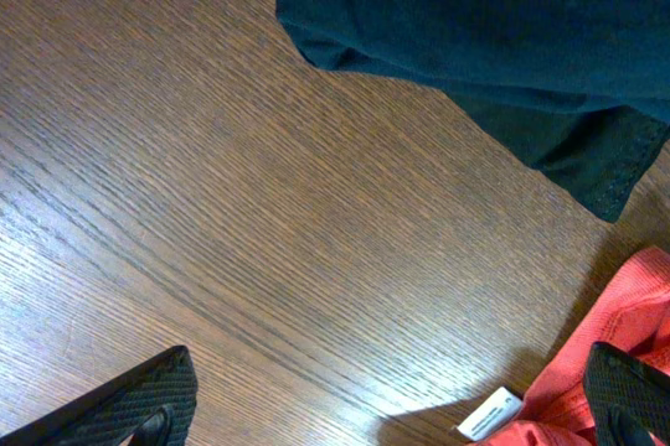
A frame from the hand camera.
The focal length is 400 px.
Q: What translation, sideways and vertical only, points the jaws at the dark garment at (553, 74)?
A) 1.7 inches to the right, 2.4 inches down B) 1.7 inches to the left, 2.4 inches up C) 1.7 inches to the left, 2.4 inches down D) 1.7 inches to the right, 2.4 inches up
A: D)
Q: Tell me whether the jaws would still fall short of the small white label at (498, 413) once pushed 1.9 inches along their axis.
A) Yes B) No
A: A)
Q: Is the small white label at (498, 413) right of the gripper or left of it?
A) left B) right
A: B)
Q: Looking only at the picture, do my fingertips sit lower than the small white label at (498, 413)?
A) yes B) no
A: B)
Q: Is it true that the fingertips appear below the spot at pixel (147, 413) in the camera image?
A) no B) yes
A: A)
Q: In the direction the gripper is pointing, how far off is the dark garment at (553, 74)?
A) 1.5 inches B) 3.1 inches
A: A)
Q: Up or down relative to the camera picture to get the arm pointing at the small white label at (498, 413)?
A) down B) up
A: A)
